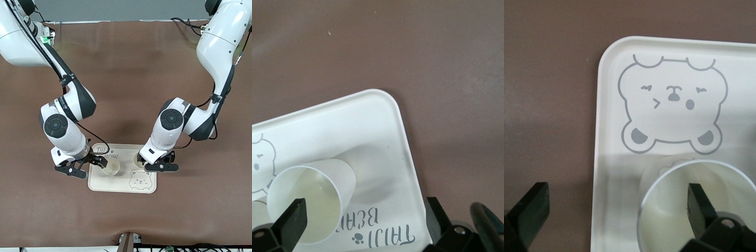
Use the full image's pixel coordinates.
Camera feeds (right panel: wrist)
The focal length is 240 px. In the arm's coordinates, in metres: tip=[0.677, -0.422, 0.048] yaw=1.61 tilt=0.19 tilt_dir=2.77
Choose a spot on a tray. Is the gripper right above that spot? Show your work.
Tray: at (613, 141)
Going straight down, the gripper lands at: (617, 180)
Gap right in the picture ~ -0.004 m
Gap up in the picture ~ 0.035 m
Picture right, in the arm's axes = (cos(yaw), sin(yaw)) = (cos(1.61), sin(1.61)) = (-0.039, 0.999)
Picture up, in the arm's axes = (-sin(yaw), cos(yaw)) = (-0.999, -0.039)
Move = gap right * picture right + gap up * picture up = -0.004 * (-0.039, 0.999) + 0.035 * (-0.999, -0.039) = (-0.035, -0.005) m
Target = tip + move = (0.677, -0.422) + (-0.035, -0.005) = (0.642, -0.427) m
Distance to move = sqrt((-0.035)**2 + (-0.005)**2) = 0.035 m
Lined up (within 0.02 m)? 0.035 >= 0.02, so no
